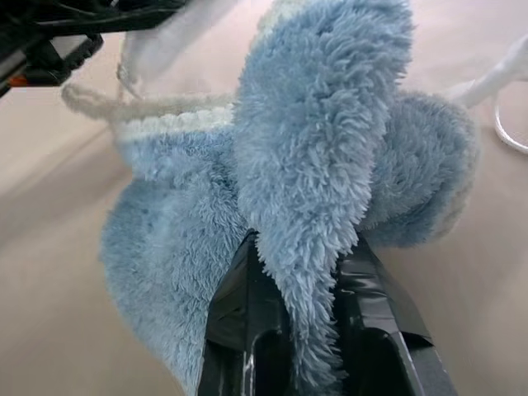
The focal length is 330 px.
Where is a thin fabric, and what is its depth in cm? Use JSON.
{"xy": [322, 156], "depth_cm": 5.9}
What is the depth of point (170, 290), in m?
0.09
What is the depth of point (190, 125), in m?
0.11
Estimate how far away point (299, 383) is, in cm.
5.9
